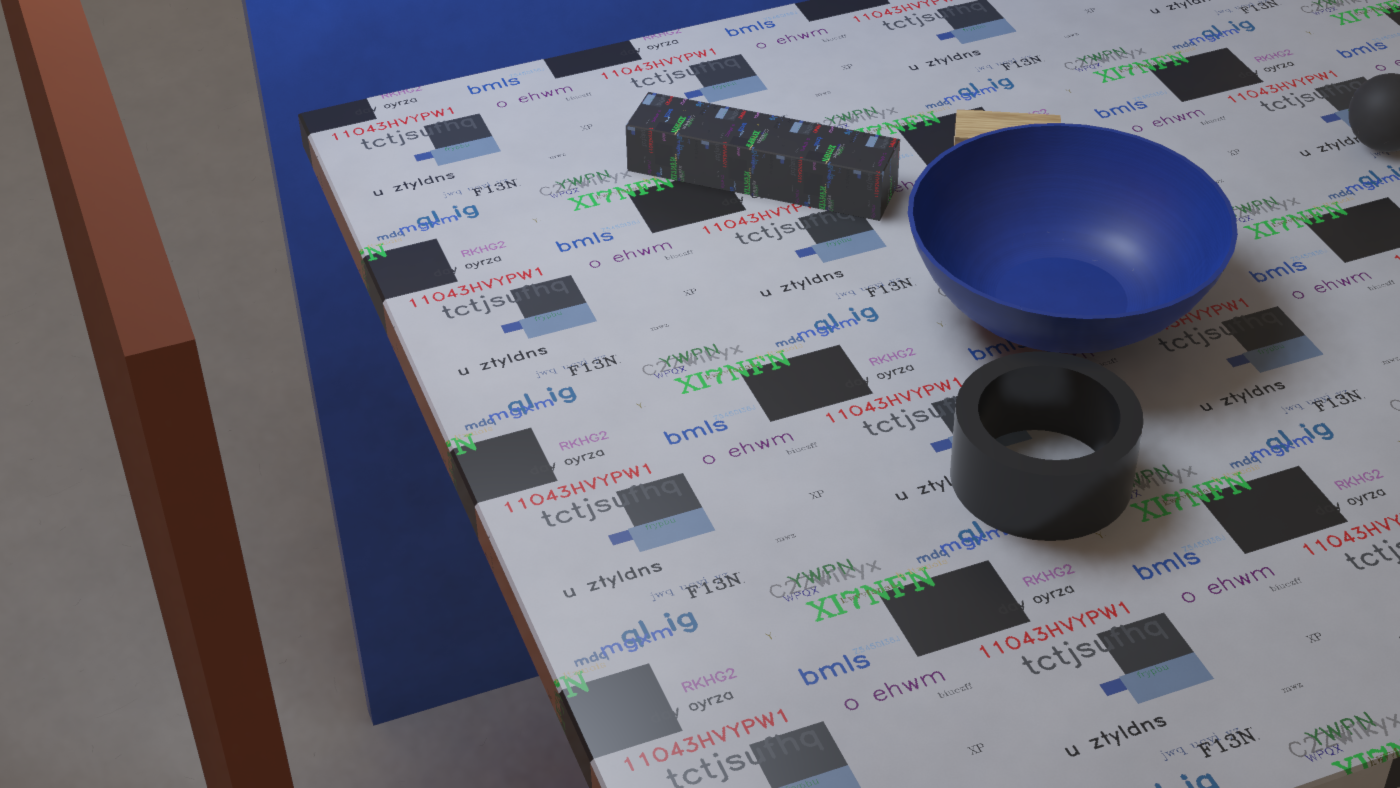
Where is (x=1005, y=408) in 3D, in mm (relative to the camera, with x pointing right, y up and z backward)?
(170, -8, -1203)

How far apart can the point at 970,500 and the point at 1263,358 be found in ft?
0.729

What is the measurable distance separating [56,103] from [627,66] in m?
0.831

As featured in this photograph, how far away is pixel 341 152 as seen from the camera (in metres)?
1.435

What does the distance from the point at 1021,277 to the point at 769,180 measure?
0.577 ft

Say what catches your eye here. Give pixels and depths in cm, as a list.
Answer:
- box [763,155]: 136.7 cm

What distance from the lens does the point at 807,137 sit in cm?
137.5

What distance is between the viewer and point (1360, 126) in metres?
1.398

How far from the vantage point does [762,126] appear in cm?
138.5

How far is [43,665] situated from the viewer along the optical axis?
2.082m

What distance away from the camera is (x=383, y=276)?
4.377 feet

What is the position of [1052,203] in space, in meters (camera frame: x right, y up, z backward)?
(0.219, 0.118, -1.342)

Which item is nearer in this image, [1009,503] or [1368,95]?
[1009,503]

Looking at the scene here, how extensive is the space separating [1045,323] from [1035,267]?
0.430 feet

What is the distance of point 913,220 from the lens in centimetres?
126.0

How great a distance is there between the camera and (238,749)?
72.4 cm

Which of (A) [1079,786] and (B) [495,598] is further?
(B) [495,598]

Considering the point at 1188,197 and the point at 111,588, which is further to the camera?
the point at 111,588
